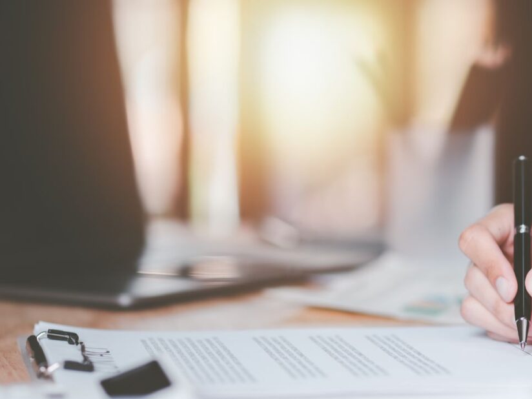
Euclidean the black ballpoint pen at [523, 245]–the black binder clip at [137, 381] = 23.6cm
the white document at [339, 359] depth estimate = 52.9cm
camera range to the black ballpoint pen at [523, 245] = 59.0cm
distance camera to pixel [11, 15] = 82.6cm
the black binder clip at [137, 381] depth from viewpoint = 48.1cm
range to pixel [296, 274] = 82.5cm
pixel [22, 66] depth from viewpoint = 83.1cm
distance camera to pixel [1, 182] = 79.8cm
